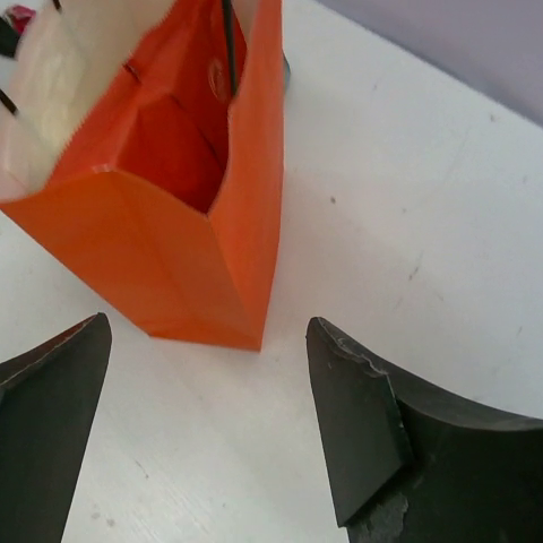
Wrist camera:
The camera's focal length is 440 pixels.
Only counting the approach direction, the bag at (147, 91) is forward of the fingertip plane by 6 inches.
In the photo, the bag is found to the left of the gripper.
